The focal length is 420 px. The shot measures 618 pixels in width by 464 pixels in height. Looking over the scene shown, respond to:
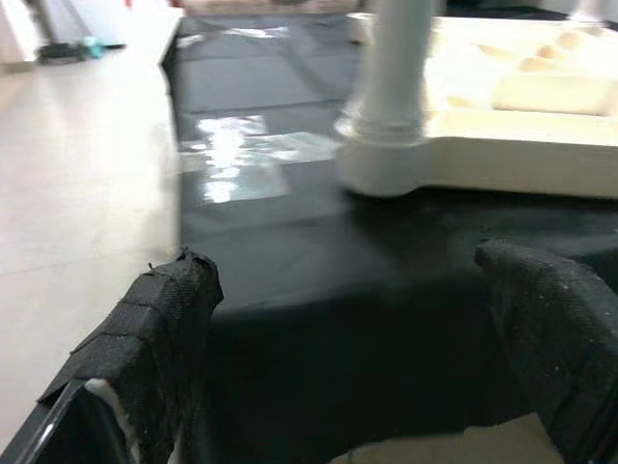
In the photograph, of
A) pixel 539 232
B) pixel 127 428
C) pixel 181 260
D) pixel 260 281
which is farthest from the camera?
pixel 539 232

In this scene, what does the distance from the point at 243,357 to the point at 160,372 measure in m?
0.125

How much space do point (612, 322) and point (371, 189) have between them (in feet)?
0.627

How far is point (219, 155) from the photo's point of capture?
32.3cm

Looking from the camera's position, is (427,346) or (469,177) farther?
(469,177)

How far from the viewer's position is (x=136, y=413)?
6.5 centimetres

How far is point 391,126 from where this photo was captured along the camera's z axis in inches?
8.95

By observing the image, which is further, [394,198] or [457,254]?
[394,198]

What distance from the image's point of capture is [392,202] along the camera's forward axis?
0.877ft

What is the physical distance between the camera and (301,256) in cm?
22.4

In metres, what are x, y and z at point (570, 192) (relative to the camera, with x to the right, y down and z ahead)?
(0.166, -0.025, 0.262)

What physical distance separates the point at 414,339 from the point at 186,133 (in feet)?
0.842

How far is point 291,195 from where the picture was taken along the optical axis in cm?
27.5

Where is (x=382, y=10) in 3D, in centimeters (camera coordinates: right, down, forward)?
(3.6, -10.9, 20.4)

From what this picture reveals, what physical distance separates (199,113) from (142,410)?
0.367m

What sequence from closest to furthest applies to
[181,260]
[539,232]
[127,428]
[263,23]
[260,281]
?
1. [127,428]
2. [181,260]
3. [260,281]
4. [539,232]
5. [263,23]

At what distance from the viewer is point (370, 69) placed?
0.729 feet

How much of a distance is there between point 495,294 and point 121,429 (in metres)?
0.078

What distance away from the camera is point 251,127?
36.8 cm

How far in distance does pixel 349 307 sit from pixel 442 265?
5.7 cm

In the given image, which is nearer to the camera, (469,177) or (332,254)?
(332,254)

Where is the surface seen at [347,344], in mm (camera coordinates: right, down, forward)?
(18, 53, 200)

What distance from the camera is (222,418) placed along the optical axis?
199 mm
